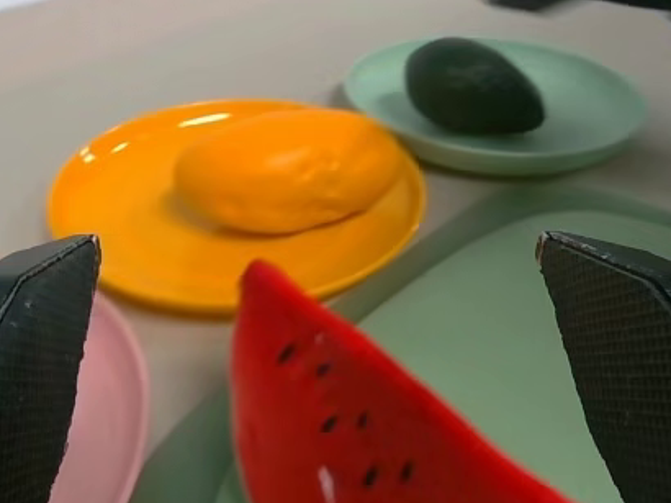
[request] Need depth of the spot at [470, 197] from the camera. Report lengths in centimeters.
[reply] Looks like 36.5cm.
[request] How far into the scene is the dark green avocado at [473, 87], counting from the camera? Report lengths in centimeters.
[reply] About 38.4cm.
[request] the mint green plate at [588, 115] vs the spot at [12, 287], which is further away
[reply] The mint green plate at [588, 115] sits farther back.
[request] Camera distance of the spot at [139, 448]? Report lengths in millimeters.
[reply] Roughly 206mm from the viewpoint.
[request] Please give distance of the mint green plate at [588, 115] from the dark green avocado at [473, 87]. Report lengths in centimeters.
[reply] Just about 10.1cm.
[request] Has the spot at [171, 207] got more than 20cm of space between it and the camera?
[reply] Yes
